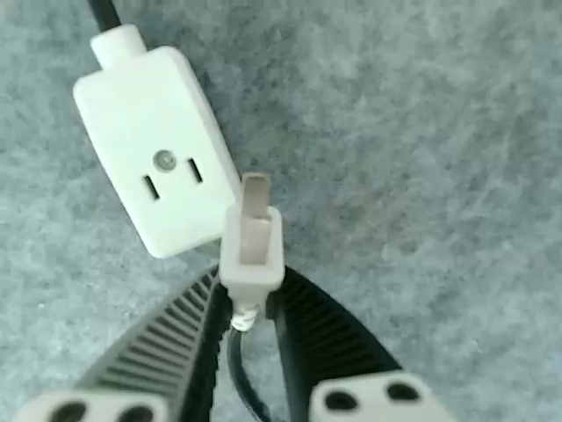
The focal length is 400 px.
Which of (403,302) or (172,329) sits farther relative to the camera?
(403,302)

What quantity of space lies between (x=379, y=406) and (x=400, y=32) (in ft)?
0.28

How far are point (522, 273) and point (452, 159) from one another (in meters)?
0.05

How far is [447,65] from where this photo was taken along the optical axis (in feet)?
0.34

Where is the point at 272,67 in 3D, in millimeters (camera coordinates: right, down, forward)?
(0, -36, 104)

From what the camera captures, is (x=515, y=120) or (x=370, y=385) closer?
(x=370, y=385)

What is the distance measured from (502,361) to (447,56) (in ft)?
0.36

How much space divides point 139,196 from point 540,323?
13.8 cm

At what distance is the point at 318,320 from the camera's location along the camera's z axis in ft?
0.33

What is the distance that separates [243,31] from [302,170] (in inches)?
1.57

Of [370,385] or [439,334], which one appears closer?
[370,385]

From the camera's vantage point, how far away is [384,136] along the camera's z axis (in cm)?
11.1

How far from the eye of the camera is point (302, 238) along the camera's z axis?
0.412 feet

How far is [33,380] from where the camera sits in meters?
0.15

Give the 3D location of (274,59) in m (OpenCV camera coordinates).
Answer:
(0.001, -0.038, 0.103)

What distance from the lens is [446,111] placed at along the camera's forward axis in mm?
108

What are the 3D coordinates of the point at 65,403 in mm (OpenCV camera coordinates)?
(-36, 34, 70)

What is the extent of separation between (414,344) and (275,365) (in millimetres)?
51

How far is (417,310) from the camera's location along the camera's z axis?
0.14 m

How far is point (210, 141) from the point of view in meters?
0.10

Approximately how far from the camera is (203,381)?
0.284 ft
